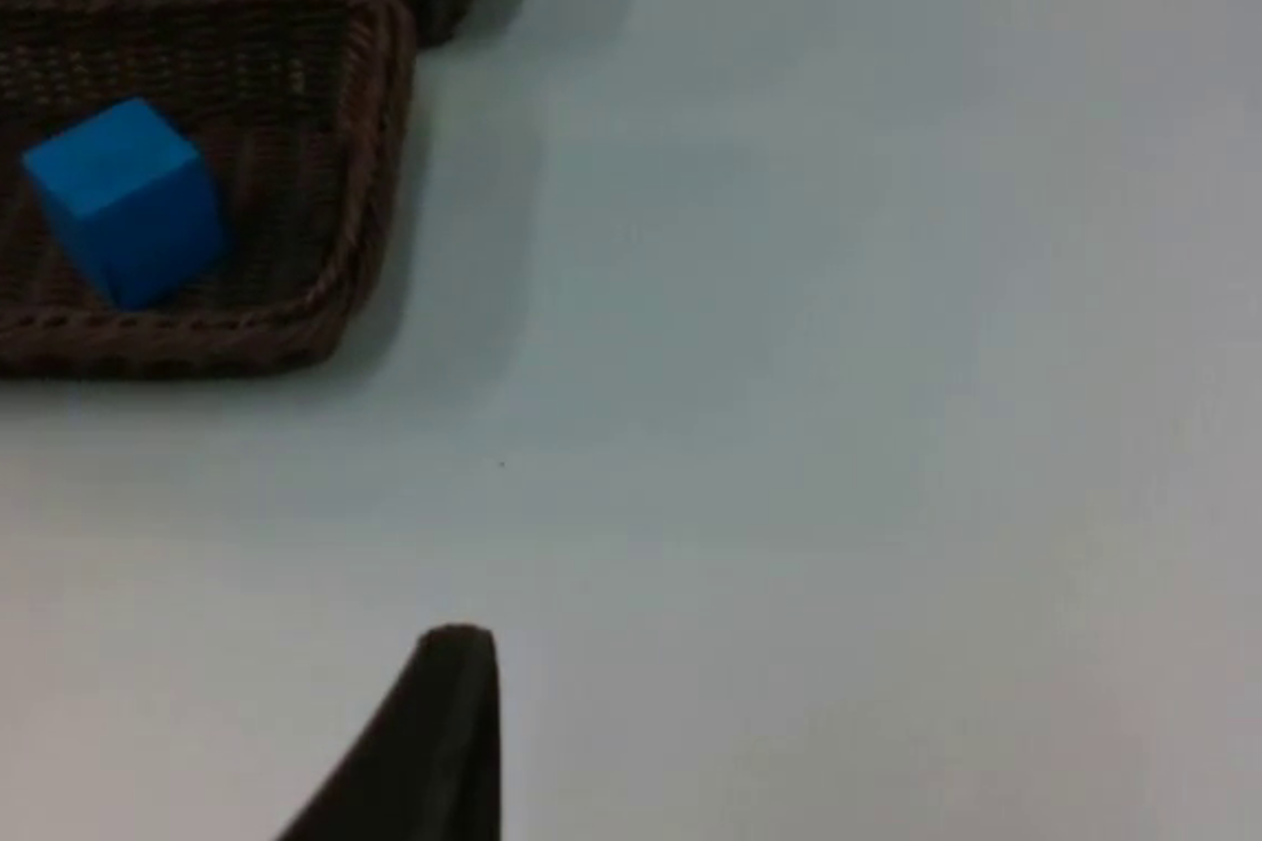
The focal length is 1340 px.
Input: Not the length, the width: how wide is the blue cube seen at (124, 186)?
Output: 6.3 cm
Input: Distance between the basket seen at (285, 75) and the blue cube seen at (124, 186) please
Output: 11.3 cm
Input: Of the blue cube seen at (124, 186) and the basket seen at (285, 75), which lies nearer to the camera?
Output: the blue cube
